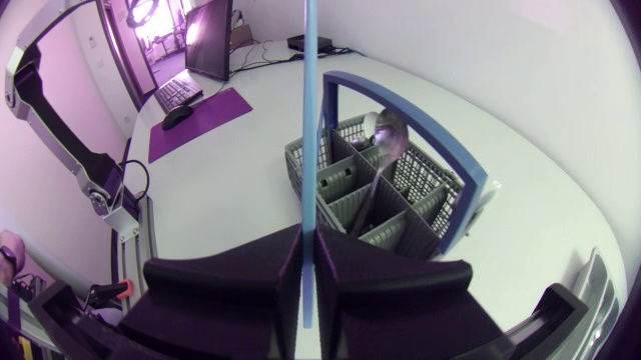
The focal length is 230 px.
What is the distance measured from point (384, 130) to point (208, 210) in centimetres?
33.4

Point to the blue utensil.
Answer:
(311, 110)

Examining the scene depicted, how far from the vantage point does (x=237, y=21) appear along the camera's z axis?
1.105m

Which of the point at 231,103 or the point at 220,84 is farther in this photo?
the point at 220,84

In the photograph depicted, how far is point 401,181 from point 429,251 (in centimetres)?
13.9

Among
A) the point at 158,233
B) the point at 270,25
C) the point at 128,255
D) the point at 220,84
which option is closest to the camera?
the point at 128,255

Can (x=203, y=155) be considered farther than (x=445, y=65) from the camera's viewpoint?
No

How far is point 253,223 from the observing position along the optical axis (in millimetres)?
362

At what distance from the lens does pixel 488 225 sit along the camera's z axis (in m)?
0.291

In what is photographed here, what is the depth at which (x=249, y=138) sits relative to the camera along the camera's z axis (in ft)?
1.753

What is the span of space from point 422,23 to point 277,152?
0.615m

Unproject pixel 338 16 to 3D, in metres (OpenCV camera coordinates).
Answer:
(0.122, -0.700, 0.874)

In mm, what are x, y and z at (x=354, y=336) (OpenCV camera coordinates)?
(8, 32, 34)

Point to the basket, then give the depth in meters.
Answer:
(343,178), 0.301 meters

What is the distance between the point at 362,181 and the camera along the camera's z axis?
0.967 ft

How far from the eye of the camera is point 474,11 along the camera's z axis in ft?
1.263

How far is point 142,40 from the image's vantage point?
9.971 feet

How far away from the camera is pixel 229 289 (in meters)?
0.040

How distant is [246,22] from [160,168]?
6.593ft
